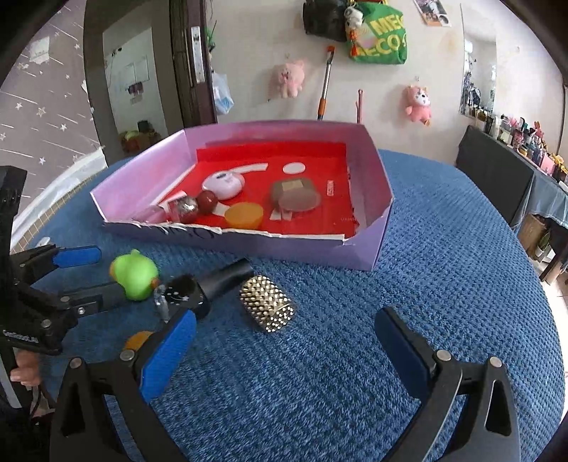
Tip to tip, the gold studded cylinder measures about 0.04 metres.
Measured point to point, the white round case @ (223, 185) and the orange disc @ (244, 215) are 0.07 metres apart.
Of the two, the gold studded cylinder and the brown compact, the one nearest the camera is the gold studded cylinder.
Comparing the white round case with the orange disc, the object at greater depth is the white round case.
